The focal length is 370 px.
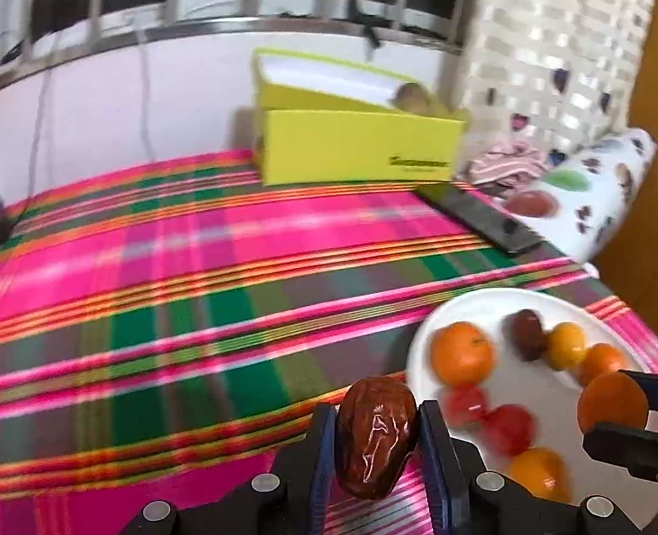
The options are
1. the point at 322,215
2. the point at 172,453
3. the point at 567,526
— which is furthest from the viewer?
the point at 322,215

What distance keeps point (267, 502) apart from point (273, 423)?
12.2 cm

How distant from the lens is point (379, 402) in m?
0.106

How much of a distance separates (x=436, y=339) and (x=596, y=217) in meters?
0.515

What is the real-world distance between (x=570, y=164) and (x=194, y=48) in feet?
2.353

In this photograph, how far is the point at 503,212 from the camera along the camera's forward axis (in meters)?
0.436

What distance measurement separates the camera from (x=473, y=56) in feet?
1.890

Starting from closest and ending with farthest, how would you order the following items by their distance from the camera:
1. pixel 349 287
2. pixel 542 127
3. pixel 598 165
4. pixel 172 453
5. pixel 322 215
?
pixel 172 453 < pixel 349 287 < pixel 322 215 < pixel 598 165 < pixel 542 127

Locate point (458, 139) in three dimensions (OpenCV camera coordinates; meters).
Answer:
(0.175, -0.186, 0.471)

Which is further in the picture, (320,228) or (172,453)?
(320,228)

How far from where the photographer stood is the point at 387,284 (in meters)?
0.290

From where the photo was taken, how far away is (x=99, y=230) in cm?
34.2

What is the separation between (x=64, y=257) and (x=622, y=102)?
3.943ft

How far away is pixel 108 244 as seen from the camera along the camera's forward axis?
0.319m

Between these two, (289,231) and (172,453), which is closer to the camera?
(172,453)

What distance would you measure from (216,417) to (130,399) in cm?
5.8

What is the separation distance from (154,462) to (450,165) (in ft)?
1.639

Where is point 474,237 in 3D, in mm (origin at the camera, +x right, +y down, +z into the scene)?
(156, -36, 373)

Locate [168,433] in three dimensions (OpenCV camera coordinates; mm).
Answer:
(-91, 86, 172)

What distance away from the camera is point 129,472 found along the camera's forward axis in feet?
0.488

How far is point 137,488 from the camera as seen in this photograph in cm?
14.2

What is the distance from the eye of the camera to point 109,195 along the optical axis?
418 mm

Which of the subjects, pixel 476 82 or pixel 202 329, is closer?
pixel 202 329
